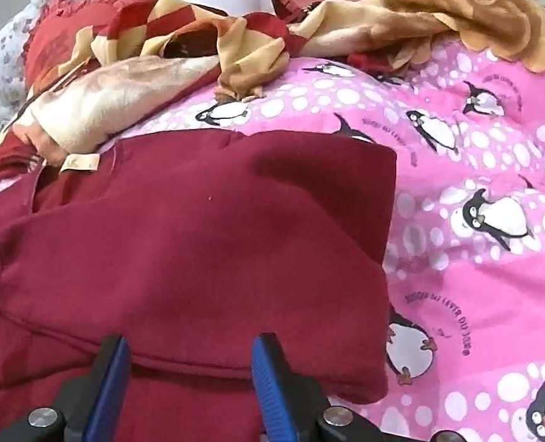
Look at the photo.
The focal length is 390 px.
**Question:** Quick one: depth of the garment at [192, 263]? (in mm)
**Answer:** roughly 196 millimetres

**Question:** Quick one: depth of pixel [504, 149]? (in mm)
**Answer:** roughly 302 millimetres

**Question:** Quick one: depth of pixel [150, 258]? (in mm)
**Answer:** roughly 205 millimetres

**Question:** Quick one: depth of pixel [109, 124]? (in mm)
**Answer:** roughly 345 millimetres

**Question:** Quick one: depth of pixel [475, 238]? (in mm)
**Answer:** roughly 213 millimetres

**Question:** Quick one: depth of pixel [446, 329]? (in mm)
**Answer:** roughly 203 millimetres

